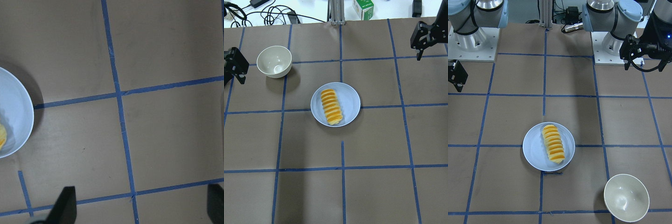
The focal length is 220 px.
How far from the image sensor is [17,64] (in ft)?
1.496

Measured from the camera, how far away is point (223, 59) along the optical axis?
44.4 centimetres

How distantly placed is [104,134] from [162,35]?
0.241m

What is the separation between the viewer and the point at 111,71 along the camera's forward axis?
0.453 metres

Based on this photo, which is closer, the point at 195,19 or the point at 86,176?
the point at 195,19

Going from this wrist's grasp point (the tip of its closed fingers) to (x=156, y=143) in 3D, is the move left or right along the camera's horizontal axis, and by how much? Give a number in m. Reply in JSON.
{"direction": "right", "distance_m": 0.078}

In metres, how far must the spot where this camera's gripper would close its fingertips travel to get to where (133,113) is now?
0.317

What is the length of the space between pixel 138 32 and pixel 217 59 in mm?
175

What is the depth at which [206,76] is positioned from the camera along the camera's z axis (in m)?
0.451

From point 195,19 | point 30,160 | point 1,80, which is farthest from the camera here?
point 30,160

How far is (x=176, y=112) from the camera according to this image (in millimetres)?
468

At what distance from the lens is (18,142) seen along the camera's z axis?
47.5 centimetres

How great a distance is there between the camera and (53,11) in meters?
0.432

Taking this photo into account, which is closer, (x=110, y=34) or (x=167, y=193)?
(x=110, y=34)

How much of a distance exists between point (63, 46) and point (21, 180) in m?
0.313

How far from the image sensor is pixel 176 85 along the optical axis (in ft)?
1.498

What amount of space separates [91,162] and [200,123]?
0.260 metres

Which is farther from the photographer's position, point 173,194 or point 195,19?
point 173,194

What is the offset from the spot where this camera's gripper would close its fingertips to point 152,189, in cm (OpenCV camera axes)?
(7.4, 12.4, 34.7)

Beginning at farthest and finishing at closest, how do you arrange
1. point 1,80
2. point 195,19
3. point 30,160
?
point 30,160 > point 1,80 > point 195,19

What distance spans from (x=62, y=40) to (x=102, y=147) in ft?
0.791

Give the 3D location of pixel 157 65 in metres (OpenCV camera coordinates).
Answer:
(0.095, -0.096, 0.449)

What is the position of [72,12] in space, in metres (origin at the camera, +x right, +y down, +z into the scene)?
(-0.078, -0.196, 0.432)

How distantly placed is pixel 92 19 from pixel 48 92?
176mm

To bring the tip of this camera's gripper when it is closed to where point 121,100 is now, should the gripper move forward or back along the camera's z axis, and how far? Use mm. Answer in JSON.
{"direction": "forward", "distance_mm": 306}

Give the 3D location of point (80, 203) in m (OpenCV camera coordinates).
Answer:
(-0.073, 0.216, 0.516)

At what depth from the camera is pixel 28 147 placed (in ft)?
1.613
